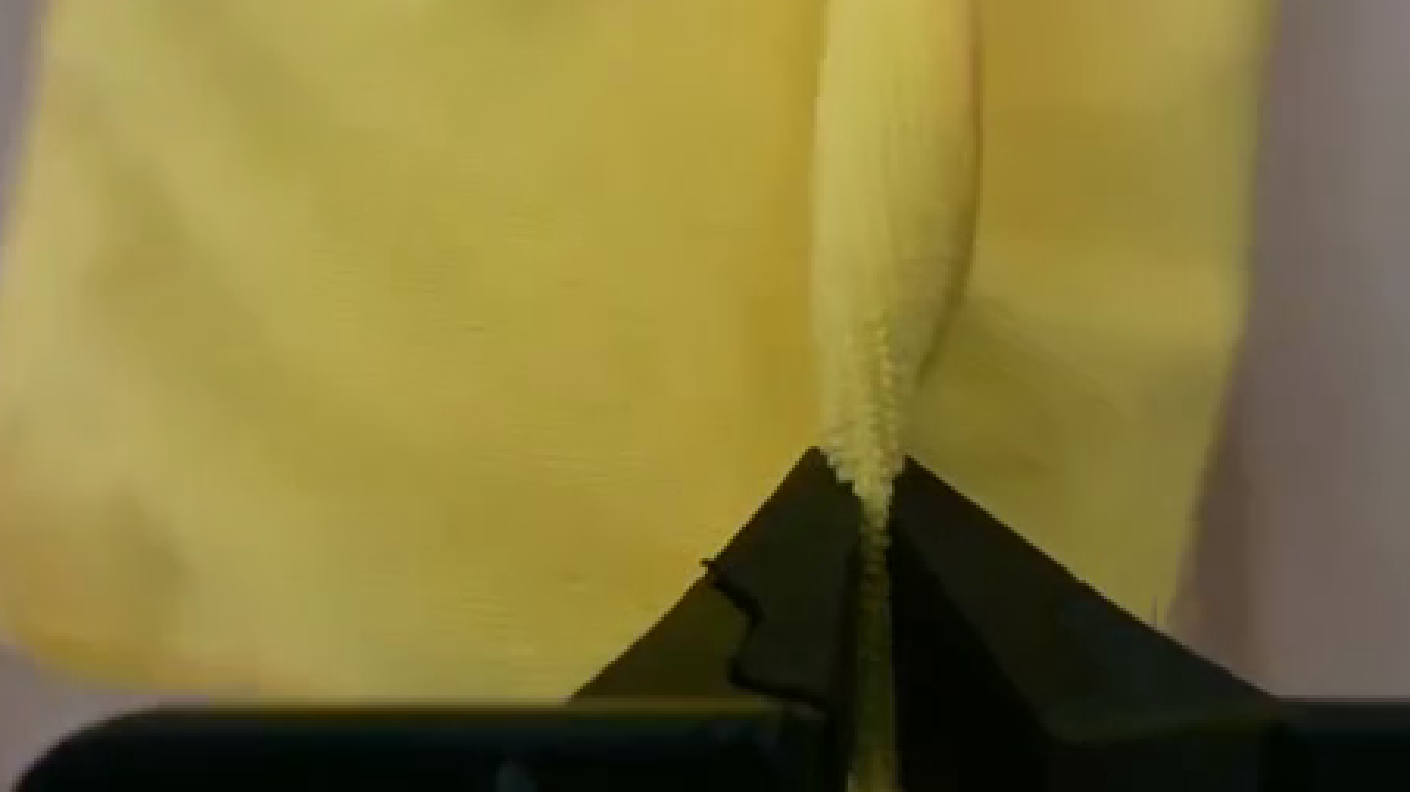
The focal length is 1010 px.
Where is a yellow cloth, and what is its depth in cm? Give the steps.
Position in the image: (650, 88)
Edge pixels: (10, 222), (1239, 222)
Size in the image = 1239 − 10 = 1229 px
True size ≈ 19.3 cm
Depth = focal length × true size ÷ size in the image = 1010 × 19.3 ÷ 1229 = 15.9 cm
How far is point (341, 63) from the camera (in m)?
0.159
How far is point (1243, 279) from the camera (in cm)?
16.2
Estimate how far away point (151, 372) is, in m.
0.153
